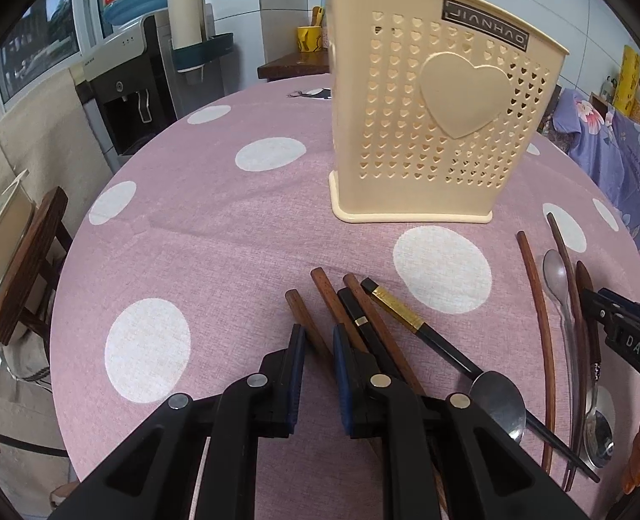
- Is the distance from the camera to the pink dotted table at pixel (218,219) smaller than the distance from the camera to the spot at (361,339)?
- no
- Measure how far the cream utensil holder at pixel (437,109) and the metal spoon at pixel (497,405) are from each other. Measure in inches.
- 5.7 in
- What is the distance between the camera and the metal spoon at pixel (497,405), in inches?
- 3.2 in
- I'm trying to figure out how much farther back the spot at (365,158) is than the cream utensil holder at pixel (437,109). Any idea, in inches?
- 1.2 in
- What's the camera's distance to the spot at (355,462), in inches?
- 3.5 in
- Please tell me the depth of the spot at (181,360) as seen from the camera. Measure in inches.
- 4.7 in
